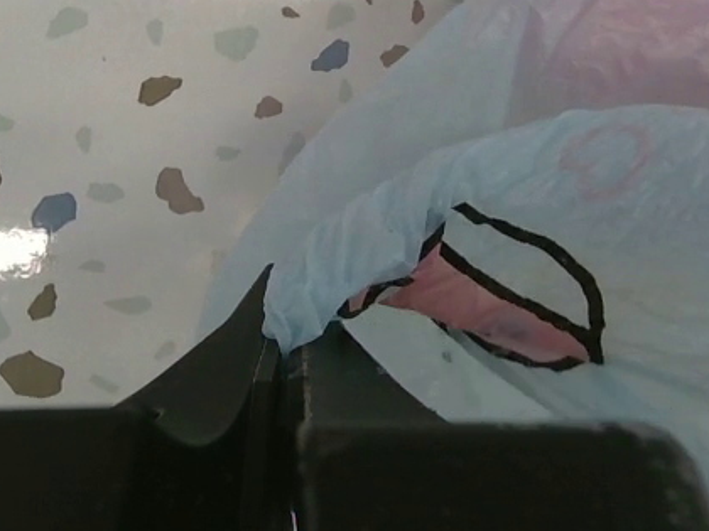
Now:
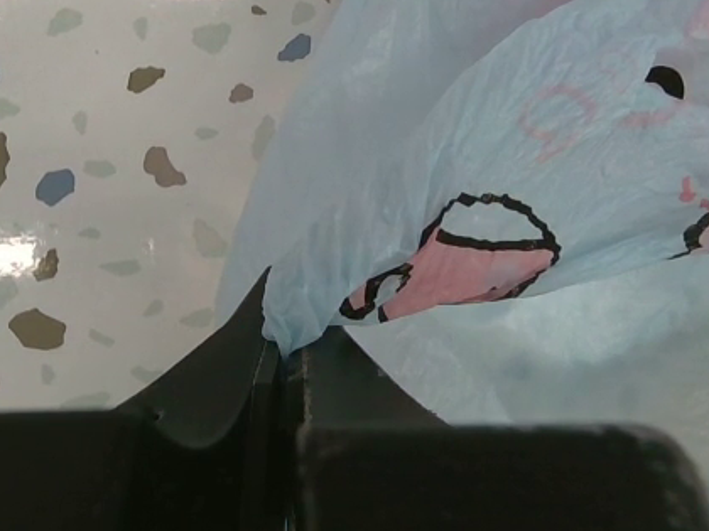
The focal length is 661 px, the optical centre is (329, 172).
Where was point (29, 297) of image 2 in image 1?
[23, 338]
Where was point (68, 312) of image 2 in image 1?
[67, 355]
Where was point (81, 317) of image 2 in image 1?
[82, 360]
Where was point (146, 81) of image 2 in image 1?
[159, 93]
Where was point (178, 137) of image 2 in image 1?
[195, 157]
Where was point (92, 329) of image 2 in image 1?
[94, 374]
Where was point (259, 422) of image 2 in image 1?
on the gripper
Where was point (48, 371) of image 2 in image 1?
hidden
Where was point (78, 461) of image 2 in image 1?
on the gripper
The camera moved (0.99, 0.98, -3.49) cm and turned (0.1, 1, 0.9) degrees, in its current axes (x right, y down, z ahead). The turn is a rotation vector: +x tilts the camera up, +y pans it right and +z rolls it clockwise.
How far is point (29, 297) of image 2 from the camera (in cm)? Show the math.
In image 1: (23, 338)
Lens distortion: small
Without the rotation = (23, 338) rotated by (-0.1, -1, -0.9) degrees = (11, 346)
Parallax in y = 346 - 297 = 49 px
Pixels from centre = 346 - 172 = 174 px
Depth = (focal length × move down - pixels from centre × move ahead) / parallax = (661 × 0.98 - 174 × (-3.49)) / 49 = (647.78 - (-607.26)) / 49 = 1255.04 / 49 = 25.6 cm
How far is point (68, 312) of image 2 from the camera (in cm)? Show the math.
In image 1: (67, 355)
Lens distortion: small
Without the rotation = (67, 355) rotated by (-0.1, -1, -0.9) degrees = (56, 362)
Parallax in y = 362 - 312 = 50 px
Pixels from centre = 362 - 172 = 190 px
Depth = (focal length × move down - pixels from centre × move ahead) / parallax = (661 × 0.98 - 190 × (-3.49)) / 50 = (647.78 - (-663.1)) / 50 = 1310.88 / 50 = 26.2 cm
